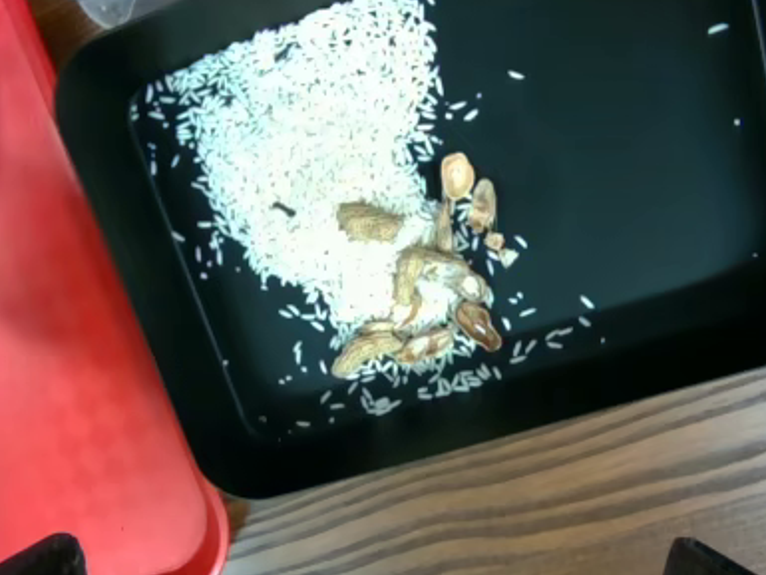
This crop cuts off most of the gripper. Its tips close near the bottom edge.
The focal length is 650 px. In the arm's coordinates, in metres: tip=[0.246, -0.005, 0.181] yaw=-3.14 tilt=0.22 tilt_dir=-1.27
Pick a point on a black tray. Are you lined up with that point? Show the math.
Black tray: at (677, 152)
Going straight down, the gripper lands at: (402, 318)
Offset right in the picture ≈ 0.107 m
Offset up in the picture ≈ 0.069 m
Picture right, in the arm's axes = (cos(yaw), sin(yaw)) = (cos(-3.14), sin(-3.14)) = (-1.000, -0.002)
Picture up, in the arm's axes = (-sin(yaw), cos(yaw)) = (0.002, -1.000)
Move = offset right × picture right + offset up × picture up = 0.107 × (-1.000, -0.002) + 0.069 × (0.002, -1.000) = (-0.107, -0.069) m
New position = tip + move = (0.246, -0.005) + (-0.107, -0.069) = (0.139, -0.074) m
Length of the move = √((-0.107)² + (-0.069)²) = 0.127 m
Lined up (within 0.02 m)? 0.127 ≥ 0.02, so no
